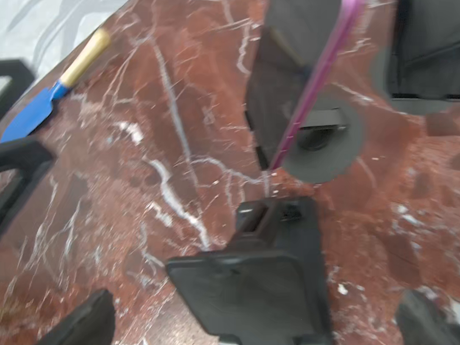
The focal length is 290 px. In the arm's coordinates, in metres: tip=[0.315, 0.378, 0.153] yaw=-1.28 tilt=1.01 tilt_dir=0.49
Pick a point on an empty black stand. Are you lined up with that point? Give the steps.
Empty black stand: at (266, 287)
Going straight down, the gripper lands at: (288, 306)
Offset right in the picture ≈ -0.008 m
Offset up in the picture ≈ 0.008 m
Picture right, in the arm's axes = (cos(yaw), sin(yaw)) = (cos(-1.28), sin(-1.28)) = (0.287, -0.958)
Picture up, in the arm's axes = (-sin(yaw), cos(yaw)) = (0.958, 0.287)
Move = offset right × picture right + offset up × picture up = -0.008 × (0.287, -0.958) + 0.008 × (0.958, 0.287) = (0.005, 0.010) m
Goal = tip + move = (0.315, 0.378) + (0.005, 0.010) = (0.320, 0.388) m
Length of the move = √(0.005² + 0.010²) = 0.011 m
Lined up (within 0.02 m)? 0.011 < 0.02, so yes
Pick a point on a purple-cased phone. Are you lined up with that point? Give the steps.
Purple-cased phone: at (305, 28)
Going straight down, the gripper lands at: (288, 306)
Offset right in the picture ≈ 0.025 m
Offset up in the picture ≈ 0.116 m
Picture right, in the arm's axes = (cos(yaw), sin(yaw)) = (cos(-1.28), sin(-1.28)) = (0.287, -0.958)
Picture up, in the arm's axes = (-sin(yaw), cos(yaw)) = (0.958, 0.287)
Move = offset right × picture right + offset up × picture up = 0.025 × (0.287, -0.958) + 0.116 × (0.958, 0.287) = (0.118, 0.009) m
Goal = tip + move = (0.315, 0.378) + (0.118, 0.009) = (0.433, 0.387) m
Length of the move = √(0.118² + 0.009²) = 0.118 m
Lined up (within 0.02 m)? 0.118 ≥ 0.02, so no
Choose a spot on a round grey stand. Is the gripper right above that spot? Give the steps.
Round grey stand: at (327, 150)
Going straight down, the gripper lands at: (288, 306)
Offset right in the picture ≈ 0.025 m
Offset up in the picture ≈ 0.117 m
Picture right, in the arm's axes = (cos(yaw), sin(yaw)) = (cos(-1.28), sin(-1.28)) = (0.287, -0.958)
Picture up, in the arm's axes = (-sin(yaw), cos(yaw)) = (0.958, 0.287)
Move = offset right × picture right + offset up × picture up = 0.025 × (0.287, -0.958) + 0.117 × (0.958, 0.287) = (0.119, 0.010) m
Goal = tip + move = (0.315, 0.378) + (0.119, 0.010) = (0.434, 0.388) m
Length of the move = √(0.119² + 0.010²) = 0.119 m
Lined up (within 0.02 m)? 0.119 ≥ 0.02, so no
